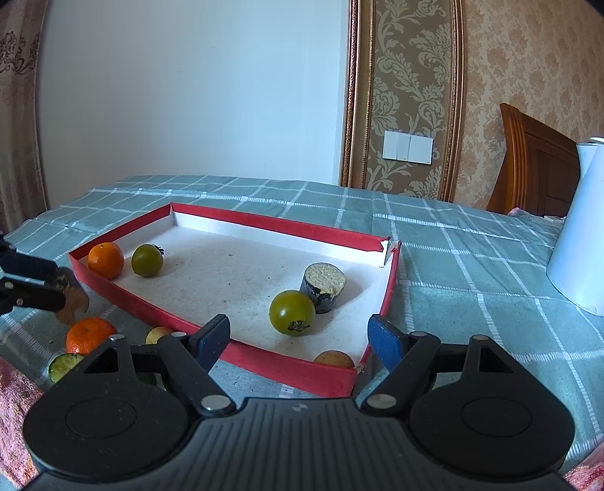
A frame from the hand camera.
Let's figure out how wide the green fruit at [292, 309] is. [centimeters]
3.3cm, roughly.
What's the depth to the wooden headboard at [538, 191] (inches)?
31.2in.
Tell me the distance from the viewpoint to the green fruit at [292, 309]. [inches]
Roughly 7.8in from the viewpoint.
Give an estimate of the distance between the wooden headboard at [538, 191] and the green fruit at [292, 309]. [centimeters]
114.5cm or so.
